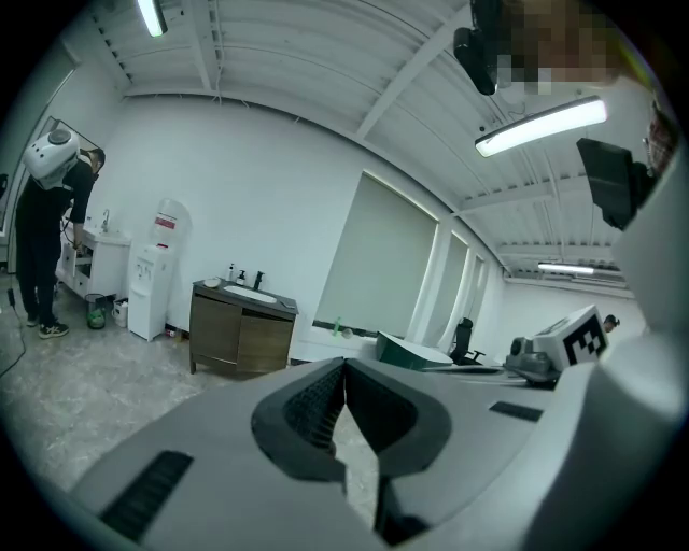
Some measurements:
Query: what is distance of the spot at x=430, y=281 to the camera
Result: Approx. 2.37 meters
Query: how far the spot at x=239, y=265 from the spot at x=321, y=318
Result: Approx. 1.10 meters
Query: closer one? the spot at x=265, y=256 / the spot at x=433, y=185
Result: The spot at x=265, y=256
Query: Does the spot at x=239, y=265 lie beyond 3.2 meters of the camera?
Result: No
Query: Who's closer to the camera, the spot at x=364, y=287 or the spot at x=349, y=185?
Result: The spot at x=349, y=185
